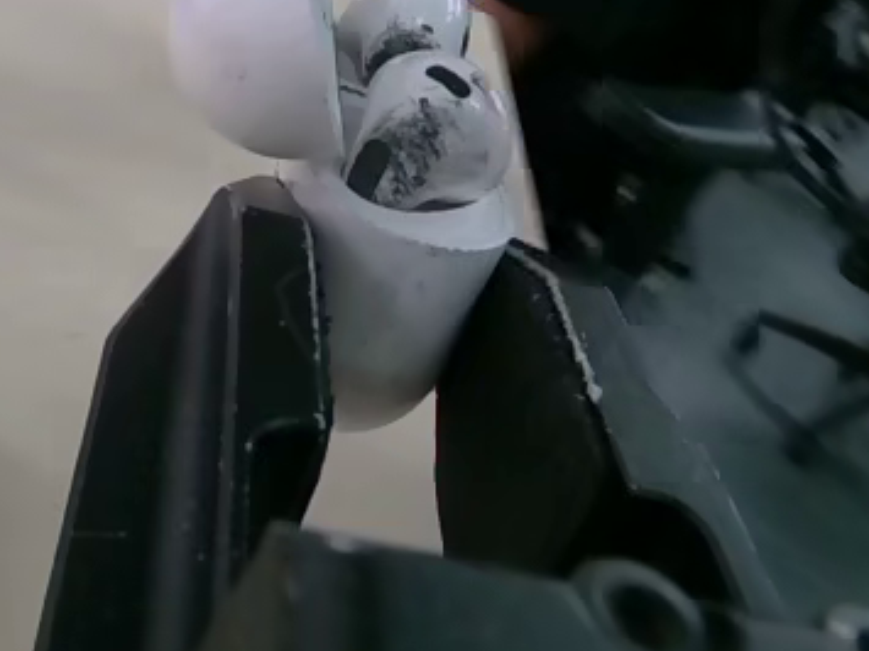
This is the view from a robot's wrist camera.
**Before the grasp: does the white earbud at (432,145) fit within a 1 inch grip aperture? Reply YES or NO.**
YES

